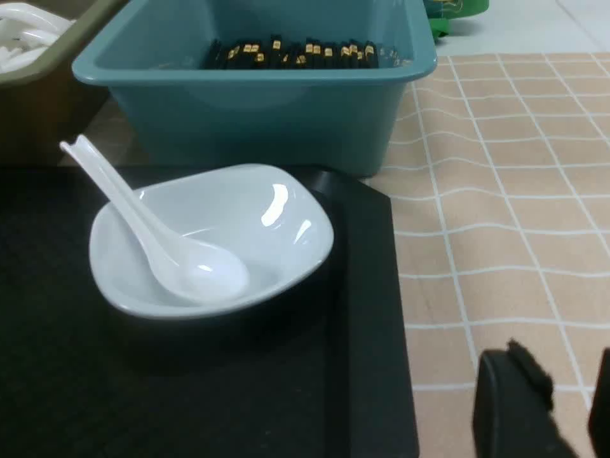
Along the viewing direction, how far away is the point at <519, 224>?
Answer: 36.3cm.
For this image, determine the depth of the point at <342, 297>.
Answer: 29.2cm.
Report the point-to-point distance between the point at <431, 142> and the point at <342, 297>.
Answer: 21.0cm.
